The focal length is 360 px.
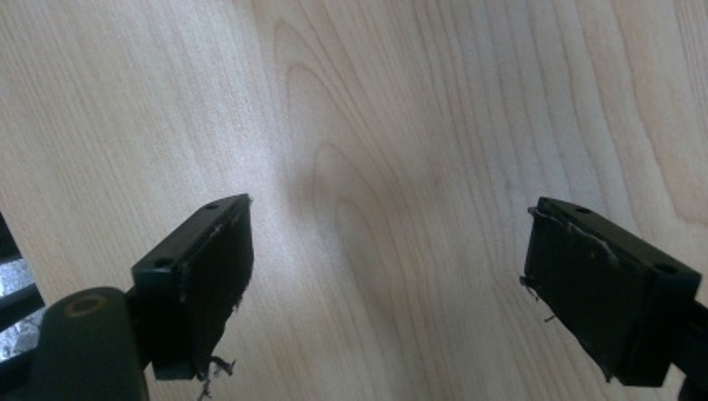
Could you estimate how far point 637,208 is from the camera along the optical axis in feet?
0.447

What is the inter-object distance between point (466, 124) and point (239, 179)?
0.284 ft

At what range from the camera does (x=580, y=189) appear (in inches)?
5.33

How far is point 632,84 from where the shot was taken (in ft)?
0.425

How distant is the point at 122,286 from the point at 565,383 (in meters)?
0.183

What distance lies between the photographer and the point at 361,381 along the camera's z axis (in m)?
0.148

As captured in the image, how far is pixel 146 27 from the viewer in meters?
0.129

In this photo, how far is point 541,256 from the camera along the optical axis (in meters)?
0.095

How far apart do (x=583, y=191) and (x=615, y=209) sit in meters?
0.015

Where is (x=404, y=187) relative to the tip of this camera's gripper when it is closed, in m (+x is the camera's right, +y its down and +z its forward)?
(0.010, -0.011, 0.024)

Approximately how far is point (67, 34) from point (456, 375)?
19.6 cm

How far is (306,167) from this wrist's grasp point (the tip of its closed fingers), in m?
0.040

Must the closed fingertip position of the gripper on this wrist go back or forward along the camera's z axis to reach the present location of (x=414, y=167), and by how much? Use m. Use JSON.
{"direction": "forward", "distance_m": 0.023}

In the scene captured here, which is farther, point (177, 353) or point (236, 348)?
point (236, 348)

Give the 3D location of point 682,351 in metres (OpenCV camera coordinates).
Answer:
(0.058, 0.027, 0.064)

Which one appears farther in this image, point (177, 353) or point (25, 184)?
point (25, 184)

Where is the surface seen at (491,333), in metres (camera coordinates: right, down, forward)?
(0.055, 0.053, 0.144)

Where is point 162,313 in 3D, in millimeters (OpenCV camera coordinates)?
(-34, 20, 65)

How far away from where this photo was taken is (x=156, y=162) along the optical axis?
0.445ft

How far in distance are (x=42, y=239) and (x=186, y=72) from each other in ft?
0.285

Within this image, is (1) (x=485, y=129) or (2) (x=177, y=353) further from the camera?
(1) (x=485, y=129)

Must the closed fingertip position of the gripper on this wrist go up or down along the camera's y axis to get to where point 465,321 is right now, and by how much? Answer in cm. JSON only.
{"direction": "down", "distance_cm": 4.2}

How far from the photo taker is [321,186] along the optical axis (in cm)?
13.7

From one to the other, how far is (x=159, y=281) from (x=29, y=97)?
12.2cm

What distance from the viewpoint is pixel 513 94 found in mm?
131
